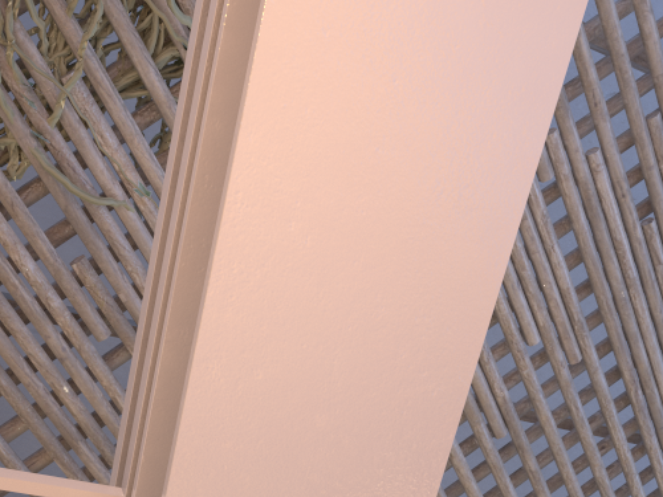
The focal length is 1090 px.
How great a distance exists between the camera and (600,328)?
404cm

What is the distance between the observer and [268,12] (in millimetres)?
553

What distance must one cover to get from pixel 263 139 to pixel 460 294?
123 millimetres

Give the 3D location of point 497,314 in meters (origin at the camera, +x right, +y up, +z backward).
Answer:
(0.36, -0.13, -2.49)

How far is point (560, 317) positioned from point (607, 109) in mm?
426

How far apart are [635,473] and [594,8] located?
1.68m

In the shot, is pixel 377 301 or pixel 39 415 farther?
pixel 39 415

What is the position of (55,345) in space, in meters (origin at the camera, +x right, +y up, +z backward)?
(-0.50, -0.18, -2.12)

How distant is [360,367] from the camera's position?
0.59m

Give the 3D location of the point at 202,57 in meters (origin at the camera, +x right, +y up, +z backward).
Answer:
(-0.07, 0.09, -0.66)

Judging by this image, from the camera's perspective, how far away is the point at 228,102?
63 centimetres

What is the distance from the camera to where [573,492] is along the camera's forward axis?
2649mm

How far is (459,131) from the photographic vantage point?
58cm

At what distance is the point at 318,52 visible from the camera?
1.84 feet

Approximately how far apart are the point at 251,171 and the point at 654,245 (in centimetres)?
218

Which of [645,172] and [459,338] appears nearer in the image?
[459,338]

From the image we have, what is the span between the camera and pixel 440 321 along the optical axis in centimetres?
60

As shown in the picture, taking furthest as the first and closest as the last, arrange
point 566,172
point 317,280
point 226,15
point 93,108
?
point 566,172
point 93,108
point 226,15
point 317,280

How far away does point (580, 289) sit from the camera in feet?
8.61

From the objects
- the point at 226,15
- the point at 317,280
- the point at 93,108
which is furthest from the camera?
the point at 93,108

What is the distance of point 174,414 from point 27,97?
150 cm

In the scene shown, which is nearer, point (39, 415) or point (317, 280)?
point (317, 280)

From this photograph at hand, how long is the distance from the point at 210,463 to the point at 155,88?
1619 mm
